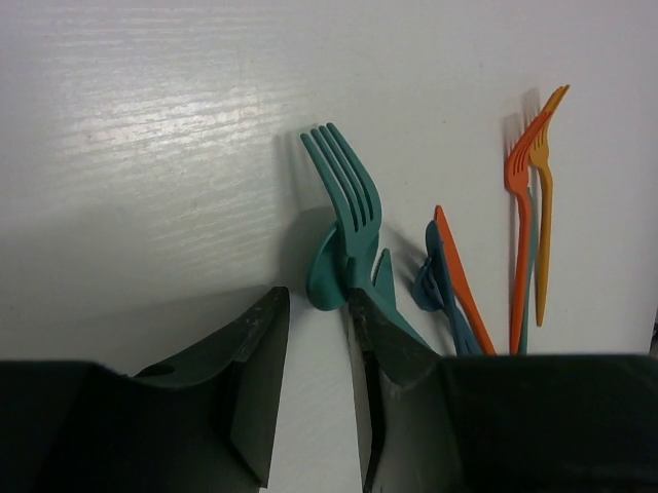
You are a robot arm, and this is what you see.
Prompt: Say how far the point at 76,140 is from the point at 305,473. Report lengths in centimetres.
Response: 16.1

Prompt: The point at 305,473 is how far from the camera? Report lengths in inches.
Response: 7.1

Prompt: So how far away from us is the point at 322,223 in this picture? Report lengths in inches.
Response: 6.1

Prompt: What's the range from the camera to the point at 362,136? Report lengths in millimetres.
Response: 159

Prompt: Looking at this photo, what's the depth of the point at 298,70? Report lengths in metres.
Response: 0.136

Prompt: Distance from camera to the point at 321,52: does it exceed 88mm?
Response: yes

